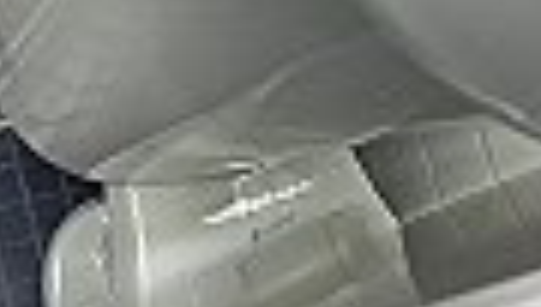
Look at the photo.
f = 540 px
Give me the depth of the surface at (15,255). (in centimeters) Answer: Somewhere near 74.0 centimeters.
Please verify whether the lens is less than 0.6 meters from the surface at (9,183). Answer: No.
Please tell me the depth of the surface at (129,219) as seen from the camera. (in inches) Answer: Roughly 16.4 inches.
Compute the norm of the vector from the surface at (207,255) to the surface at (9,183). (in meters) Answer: About 0.439 meters.
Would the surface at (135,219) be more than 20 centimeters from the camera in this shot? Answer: Yes.
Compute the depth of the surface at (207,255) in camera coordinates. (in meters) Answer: Estimated at 0.433 meters.
